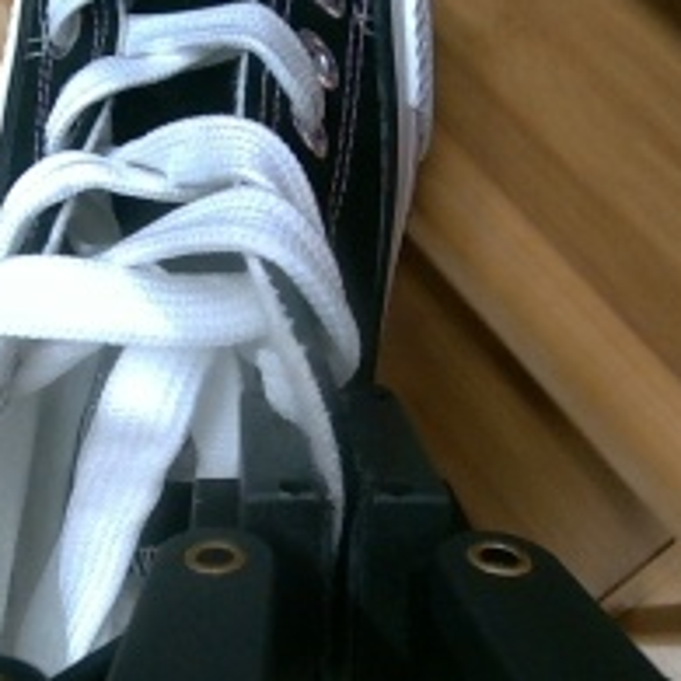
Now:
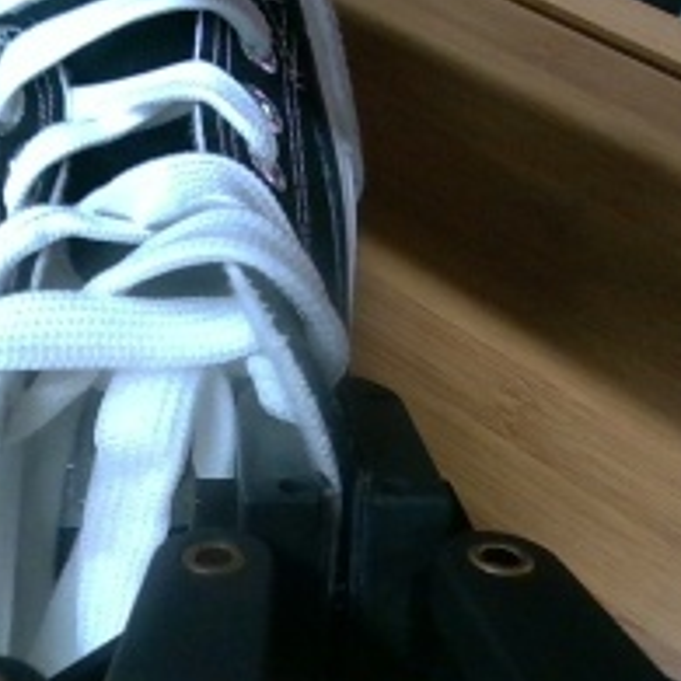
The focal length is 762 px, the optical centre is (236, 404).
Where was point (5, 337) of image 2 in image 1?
moved
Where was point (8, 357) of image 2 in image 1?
moved
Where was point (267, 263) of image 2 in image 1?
moved
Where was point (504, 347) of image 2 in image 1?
out of view
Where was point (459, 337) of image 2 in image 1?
out of view
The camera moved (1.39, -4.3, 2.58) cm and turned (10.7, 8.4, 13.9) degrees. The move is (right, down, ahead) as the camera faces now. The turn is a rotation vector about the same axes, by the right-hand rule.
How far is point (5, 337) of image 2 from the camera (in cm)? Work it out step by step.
In image 1: it moved, so can't triangulate
Depth ≈ 9.4 cm
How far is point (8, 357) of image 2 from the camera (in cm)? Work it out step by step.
In image 1: it moved, so can't triangulate
Depth ≈ 9.4 cm
